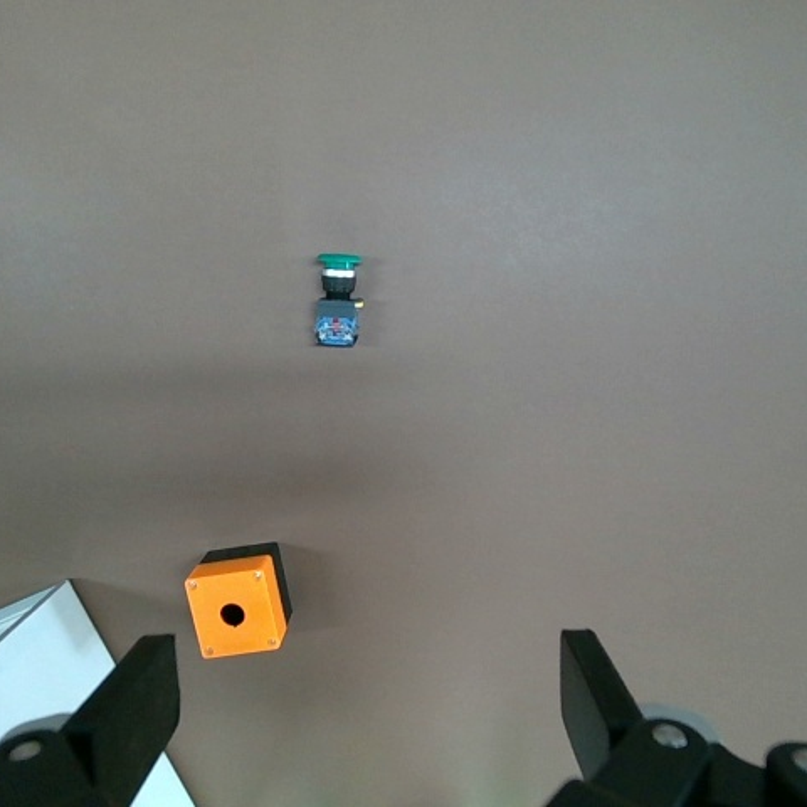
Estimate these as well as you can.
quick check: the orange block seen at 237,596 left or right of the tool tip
left
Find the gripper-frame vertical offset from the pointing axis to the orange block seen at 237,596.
down: 6.1 in
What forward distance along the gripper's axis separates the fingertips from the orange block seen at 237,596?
15.5 in
